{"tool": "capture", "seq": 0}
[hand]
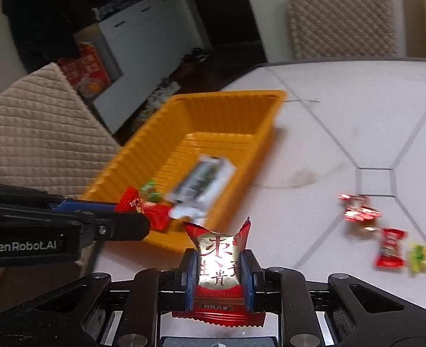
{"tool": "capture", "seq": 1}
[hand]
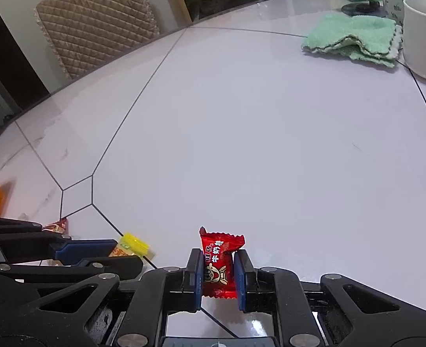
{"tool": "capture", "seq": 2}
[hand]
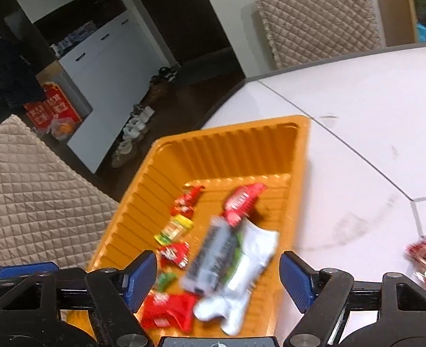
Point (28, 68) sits 1.739 meters from the camera.
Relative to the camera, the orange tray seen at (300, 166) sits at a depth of 0.261 meters.
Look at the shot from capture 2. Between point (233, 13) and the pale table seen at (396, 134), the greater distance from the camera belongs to point (233, 13).
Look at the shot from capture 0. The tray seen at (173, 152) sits 0.490 meters from the camera.
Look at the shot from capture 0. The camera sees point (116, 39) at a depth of 2.104 meters.
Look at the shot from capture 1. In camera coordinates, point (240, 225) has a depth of 0.220 meters.
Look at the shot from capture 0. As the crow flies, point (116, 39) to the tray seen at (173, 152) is 2.049 meters.
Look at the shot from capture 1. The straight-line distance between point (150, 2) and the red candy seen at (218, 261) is 1.351 meters.
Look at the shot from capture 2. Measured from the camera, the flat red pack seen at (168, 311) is 0.255 meters away.
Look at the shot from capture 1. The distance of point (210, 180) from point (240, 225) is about 0.056 meters.
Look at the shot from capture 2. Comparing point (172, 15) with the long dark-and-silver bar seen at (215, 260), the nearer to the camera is the long dark-and-silver bar seen at (215, 260).
